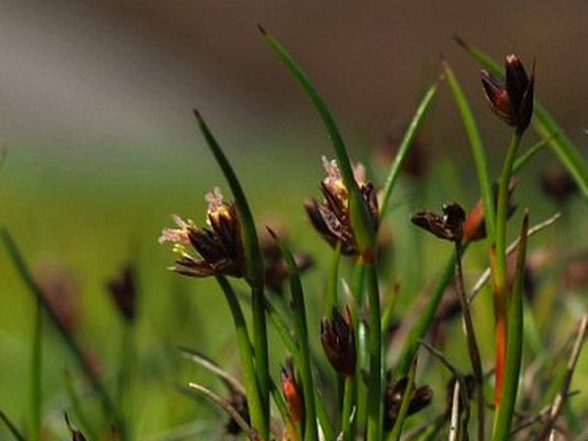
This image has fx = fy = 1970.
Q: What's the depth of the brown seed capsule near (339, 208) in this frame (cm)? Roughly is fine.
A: 17 cm.
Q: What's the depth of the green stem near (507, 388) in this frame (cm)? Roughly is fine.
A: 18 cm.
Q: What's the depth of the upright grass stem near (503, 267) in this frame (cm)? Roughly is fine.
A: 18 cm.
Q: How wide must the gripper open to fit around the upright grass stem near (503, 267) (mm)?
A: 1 mm.
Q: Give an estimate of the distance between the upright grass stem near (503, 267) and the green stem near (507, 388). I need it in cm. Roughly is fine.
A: 1 cm.
